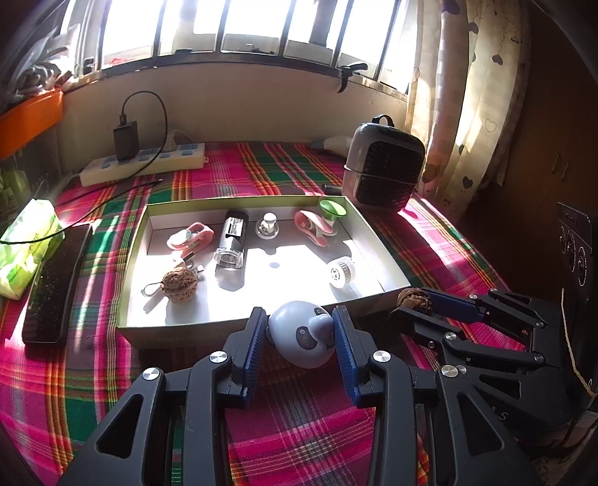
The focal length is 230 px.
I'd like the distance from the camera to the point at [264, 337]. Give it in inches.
approx. 4.2 in

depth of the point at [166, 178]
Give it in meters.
approx. 0.316 m

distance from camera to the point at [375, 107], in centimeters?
approx. 52.7 cm

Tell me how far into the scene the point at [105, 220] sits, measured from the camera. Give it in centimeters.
approx. 22.5 cm

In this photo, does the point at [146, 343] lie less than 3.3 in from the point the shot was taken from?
no

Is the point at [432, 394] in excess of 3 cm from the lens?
yes

